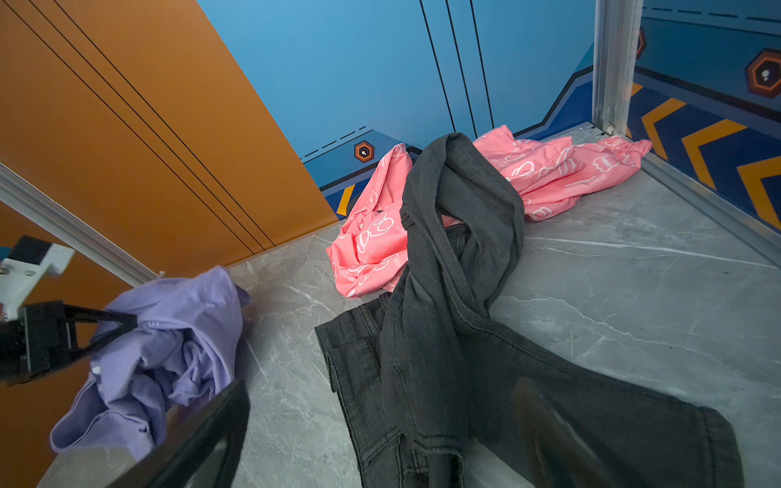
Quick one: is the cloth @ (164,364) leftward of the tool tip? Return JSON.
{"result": true}
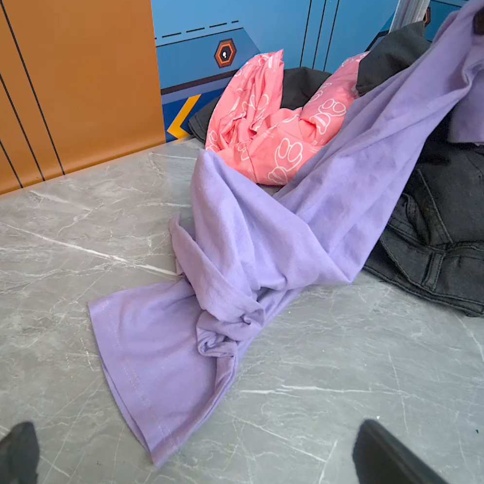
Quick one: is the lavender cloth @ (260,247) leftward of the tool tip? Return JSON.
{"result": false}
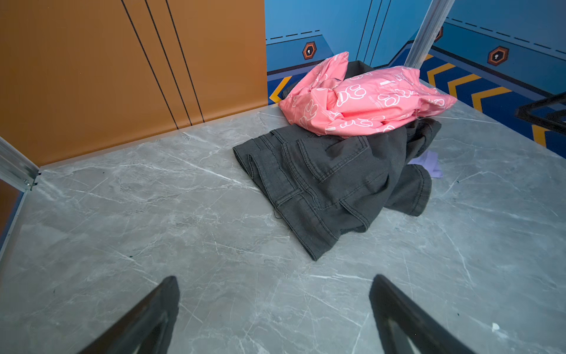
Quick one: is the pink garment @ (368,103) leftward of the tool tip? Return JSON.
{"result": false}
